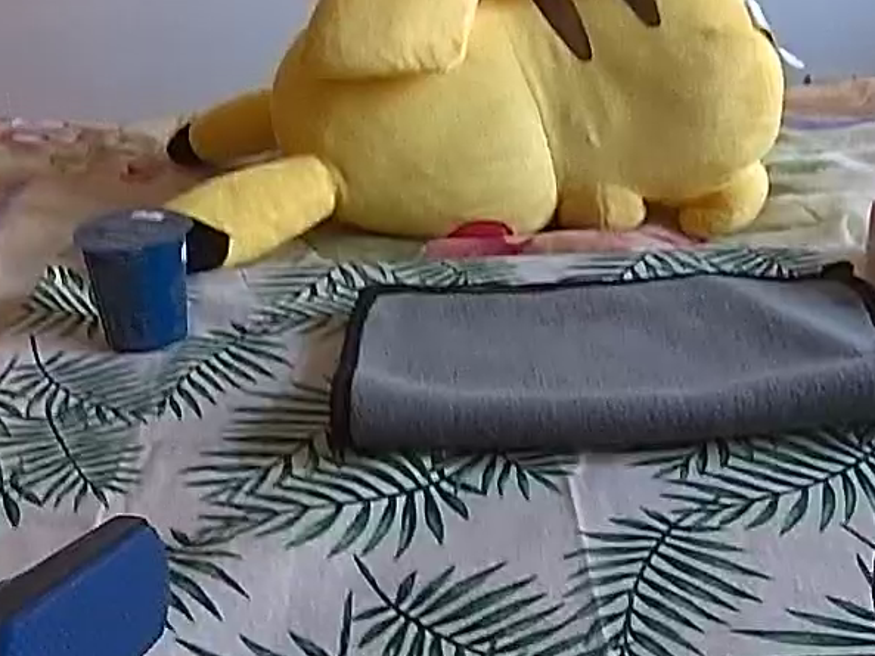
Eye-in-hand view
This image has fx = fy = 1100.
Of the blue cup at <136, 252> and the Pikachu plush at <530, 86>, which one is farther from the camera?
the Pikachu plush
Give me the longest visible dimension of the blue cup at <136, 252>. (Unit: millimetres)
79 mm
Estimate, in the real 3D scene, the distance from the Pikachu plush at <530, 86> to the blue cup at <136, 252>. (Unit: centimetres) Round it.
33 cm
